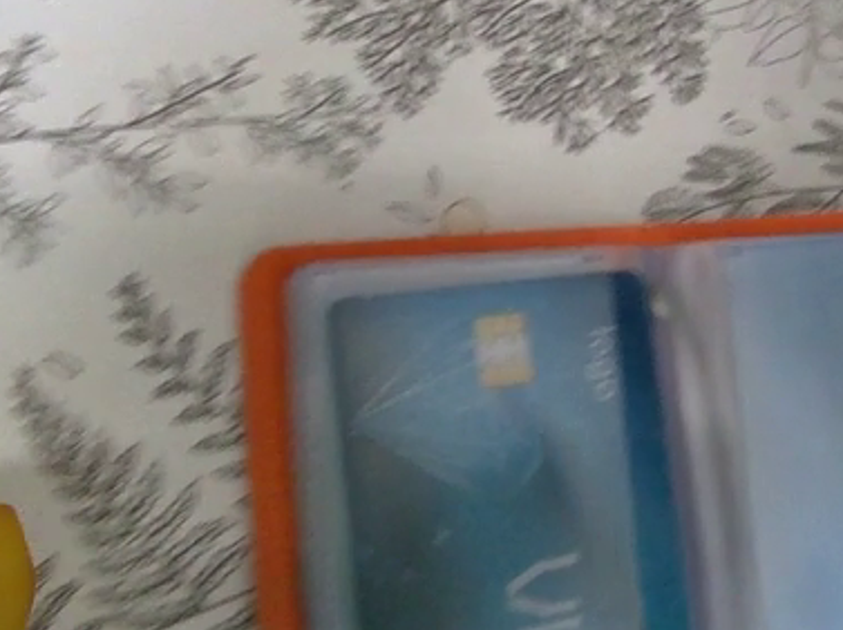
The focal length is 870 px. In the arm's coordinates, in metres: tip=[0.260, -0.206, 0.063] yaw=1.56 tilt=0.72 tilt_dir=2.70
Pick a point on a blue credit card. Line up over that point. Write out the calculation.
Blue credit card: at (517, 548)
Going straight down, the gripper lands at: (370, 498)
Error right in the picture ≈ 0.023 m
Error up in the picture ≈ -0.009 m
Picture right, in the arm's axes = (cos(yaw), sin(yaw)) = (cos(1.56), sin(1.56)) = (0.011, 1.000)
Picture up, in the arm's axes = (-sin(yaw), cos(yaw)) = (-1.000, 0.011)
Move = error right · picture right + error up · picture up = 0.023 · (0.011, 1.000) + (-0.009) · (-1.000, 0.011) = (0.009, 0.023) m
Goal = tip + move = (0.260, -0.206) + (0.009, 0.023) = (0.269, -0.183) m
Length of the move = √(0.009² + 0.023²) = 0.025 m
Already lined up (within 0.02 m)? 0.025 ≥ 0.02, so no
